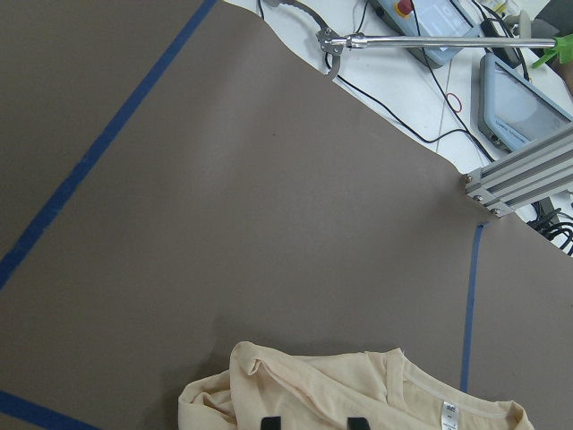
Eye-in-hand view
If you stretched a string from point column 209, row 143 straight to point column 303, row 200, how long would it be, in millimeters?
A string stretched from point column 209, row 143 to point column 303, row 200 would measure 101 millimeters.

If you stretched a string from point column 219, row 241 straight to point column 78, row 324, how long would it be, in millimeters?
A string stretched from point column 219, row 241 to point column 78, row 324 would measure 118 millimeters.

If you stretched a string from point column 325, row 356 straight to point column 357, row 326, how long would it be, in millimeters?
A string stretched from point column 325, row 356 to point column 357, row 326 would measure 47 millimeters.

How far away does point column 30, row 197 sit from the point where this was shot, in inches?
From the lens, point column 30, row 197 is about 11.2 inches away.

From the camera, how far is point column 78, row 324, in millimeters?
Point column 78, row 324 appears at a camera distance of 270 millimeters.

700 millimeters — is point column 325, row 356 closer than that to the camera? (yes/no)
Yes.

